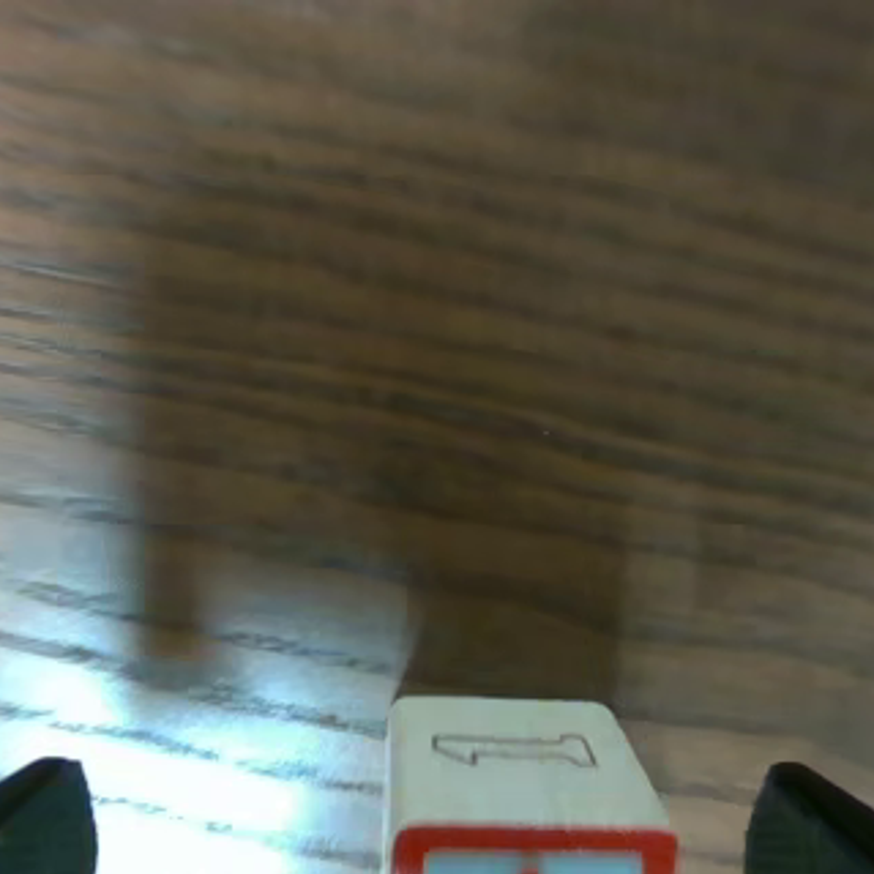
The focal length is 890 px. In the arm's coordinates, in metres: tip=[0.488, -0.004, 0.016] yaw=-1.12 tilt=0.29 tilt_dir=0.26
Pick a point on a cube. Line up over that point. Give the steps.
Cube: pixel (531, 845)
Where the gripper would land: (404, 806)
Offset right in the image ≈ 0.012 m
Offset up in the image ≈ 0.000 m
Image right, in the arm's axes = (cos(yaw), sin(yaw)) = (cos(-1.12), sin(-1.12)) = (0.436, -0.900)
Image up, in the arm's axes = (-sin(yaw), cos(yaw)) = (0.900, 0.436)
Move = offset right · image right + offset up · image up = 0.012 · (0.436, -0.900) + 0.000 · (0.900, 0.436) = (0.005, -0.011) m
New position = tip + move = (0.488, -0.004) + (0.005, -0.011) = (0.493, -0.015) m
Distance to move = √(0.005² + (-0.011)²) = 0.012 m
Lined up before the move (within 0.02 m)? 0.012 < 0.02, so yes
